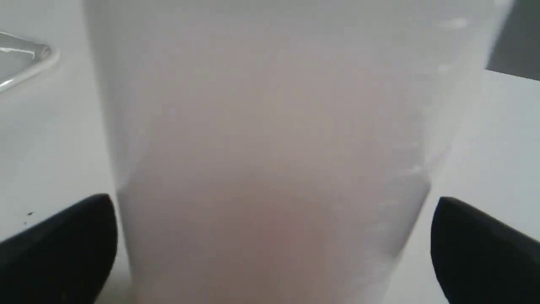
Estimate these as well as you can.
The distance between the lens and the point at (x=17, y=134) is 23 cm.
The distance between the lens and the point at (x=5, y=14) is 35 cm.
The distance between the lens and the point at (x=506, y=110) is 30 cm.
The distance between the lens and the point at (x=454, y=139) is 26 cm.
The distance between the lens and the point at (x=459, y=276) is 9 cm.
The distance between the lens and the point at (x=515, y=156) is 25 cm.
